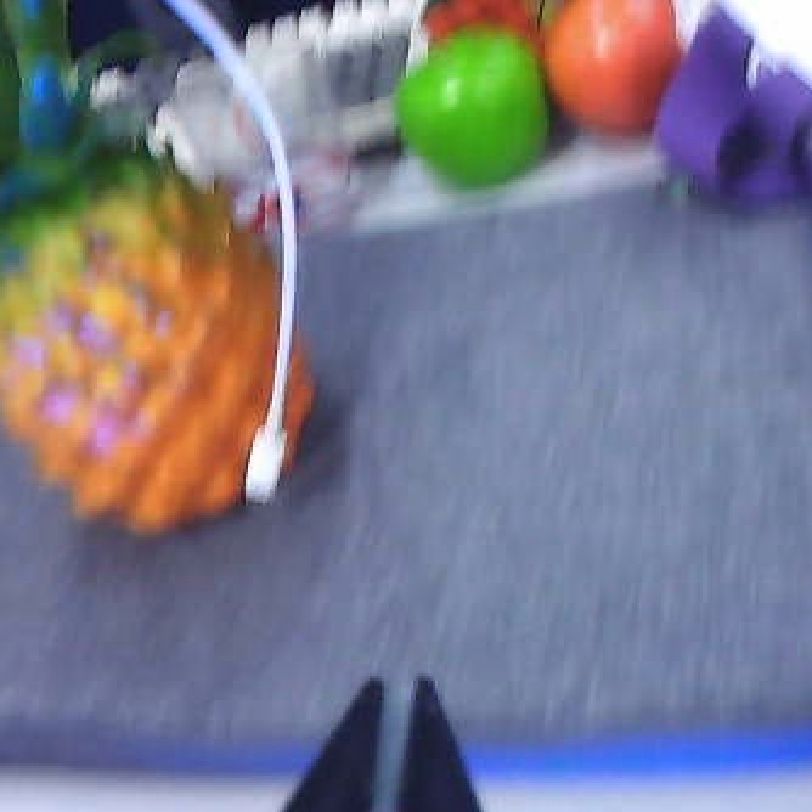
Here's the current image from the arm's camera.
**the gray bag seen at (584, 467) less than 39 cm from the end effector fingertips
A. No
B. Yes**
B. Yes

**How much more forward travel do the fingers need to be level with the pineapple seen at (125, 322)?
A. 11.6 cm
B. 21.9 cm**
B. 21.9 cm

**Which way must you shift to be aligned with the pineapple seen at (125, 322): left or right?
A. left
B. right**
A. left

